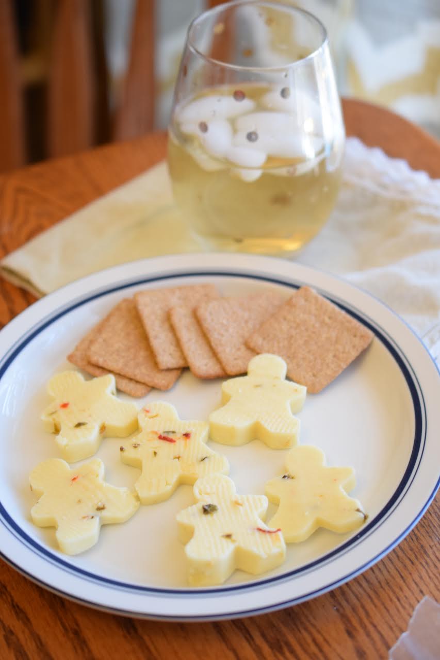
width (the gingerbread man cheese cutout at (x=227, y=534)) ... 4.8 cm
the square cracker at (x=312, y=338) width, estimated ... 4.8 cm
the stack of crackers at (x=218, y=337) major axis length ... 16.3 cm
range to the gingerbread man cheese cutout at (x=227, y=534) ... 51.4 cm
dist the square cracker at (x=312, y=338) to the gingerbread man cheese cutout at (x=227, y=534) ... 14.6 cm
